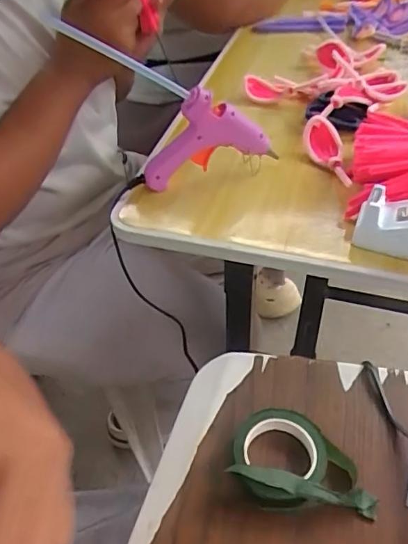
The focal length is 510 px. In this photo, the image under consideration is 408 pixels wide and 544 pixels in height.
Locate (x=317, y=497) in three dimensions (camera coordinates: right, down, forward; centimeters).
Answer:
(7.1, 14.1, 31.4)

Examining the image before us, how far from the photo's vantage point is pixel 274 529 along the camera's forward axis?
0.31m

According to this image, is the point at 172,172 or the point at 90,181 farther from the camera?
the point at 90,181

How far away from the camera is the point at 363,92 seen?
0.63 meters

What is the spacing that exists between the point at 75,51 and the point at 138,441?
64.7 cm

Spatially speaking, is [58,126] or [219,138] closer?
[219,138]

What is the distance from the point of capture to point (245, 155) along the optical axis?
545 millimetres

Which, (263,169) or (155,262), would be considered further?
(155,262)

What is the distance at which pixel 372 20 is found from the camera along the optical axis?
88.0 cm

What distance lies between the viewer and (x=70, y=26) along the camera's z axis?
424 millimetres

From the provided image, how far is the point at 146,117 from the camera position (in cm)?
116.7

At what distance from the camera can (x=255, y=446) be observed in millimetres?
349

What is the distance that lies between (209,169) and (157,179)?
57mm

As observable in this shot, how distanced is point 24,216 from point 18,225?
0.046 feet

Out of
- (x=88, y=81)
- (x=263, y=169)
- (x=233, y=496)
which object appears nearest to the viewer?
(x=233, y=496)

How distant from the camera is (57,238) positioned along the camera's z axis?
0.70 metres

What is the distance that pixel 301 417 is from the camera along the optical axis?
1.156 ft

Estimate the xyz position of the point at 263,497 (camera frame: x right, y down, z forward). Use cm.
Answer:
(3.7, 14.1, 31.7)

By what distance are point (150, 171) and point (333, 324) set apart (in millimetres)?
302

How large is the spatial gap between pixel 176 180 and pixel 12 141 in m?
0.20

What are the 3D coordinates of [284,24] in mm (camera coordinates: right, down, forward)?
(132, -404, 848)

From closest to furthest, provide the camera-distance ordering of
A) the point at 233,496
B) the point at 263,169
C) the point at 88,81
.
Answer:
the point at 233,496 → the point at 263,169 → the point at 88,81

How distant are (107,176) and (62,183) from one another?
92 mm
